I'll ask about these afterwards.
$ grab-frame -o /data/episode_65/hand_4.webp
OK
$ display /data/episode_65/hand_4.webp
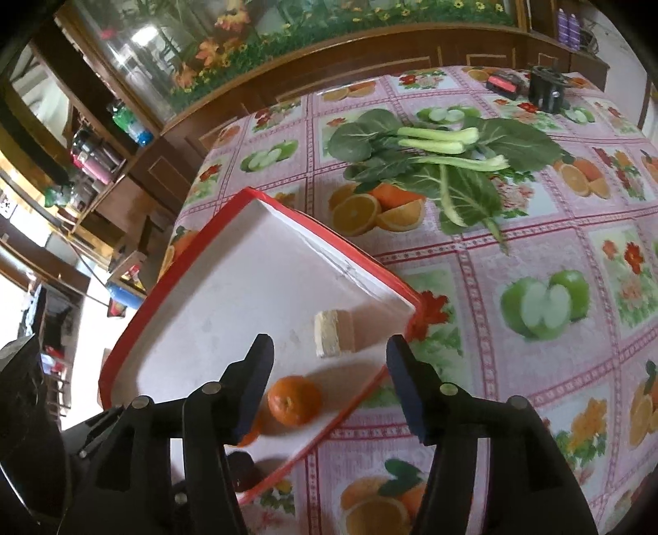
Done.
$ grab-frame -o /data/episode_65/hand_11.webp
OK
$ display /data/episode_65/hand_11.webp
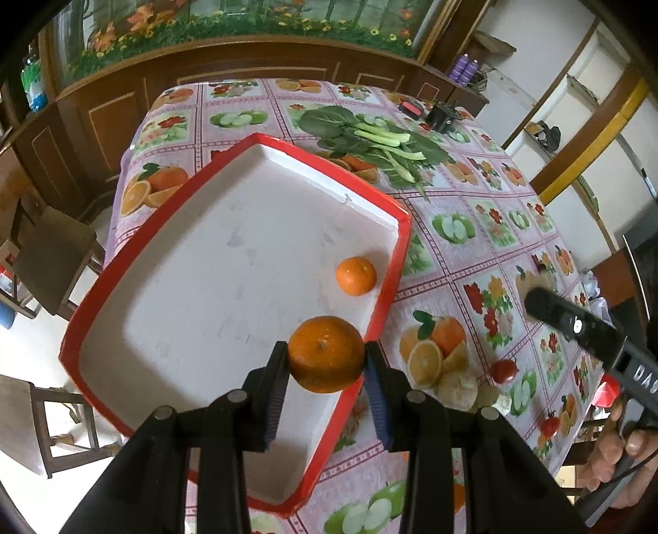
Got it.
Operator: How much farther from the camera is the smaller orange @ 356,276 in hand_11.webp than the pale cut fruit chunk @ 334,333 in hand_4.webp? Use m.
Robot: 0.056 m
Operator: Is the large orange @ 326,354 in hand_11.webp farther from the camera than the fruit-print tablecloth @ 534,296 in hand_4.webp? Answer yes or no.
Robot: no
